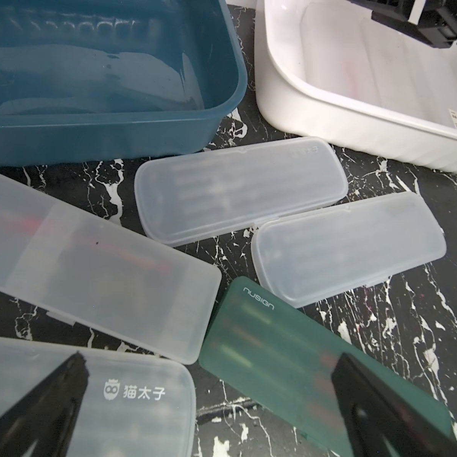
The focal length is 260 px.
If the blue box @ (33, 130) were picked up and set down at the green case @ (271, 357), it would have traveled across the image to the right.
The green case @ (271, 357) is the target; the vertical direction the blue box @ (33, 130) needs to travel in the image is down.
